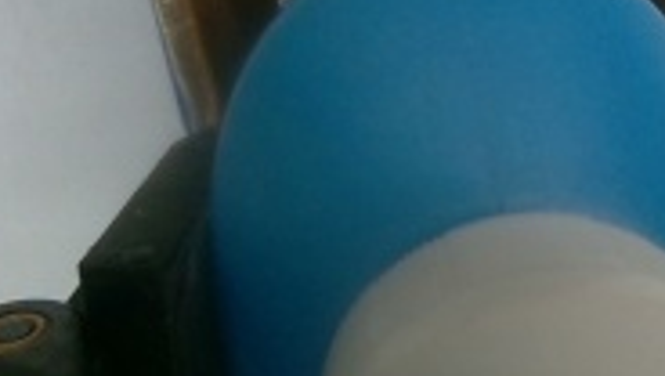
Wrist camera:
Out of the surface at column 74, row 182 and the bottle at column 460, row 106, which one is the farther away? the surface at column 74, row 182
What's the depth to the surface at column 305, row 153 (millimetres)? about 76 mm
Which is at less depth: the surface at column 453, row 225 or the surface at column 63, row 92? the surface at column 453, row 225
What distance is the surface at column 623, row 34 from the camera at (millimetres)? about 78 mm
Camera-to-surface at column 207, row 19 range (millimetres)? about 153 mm
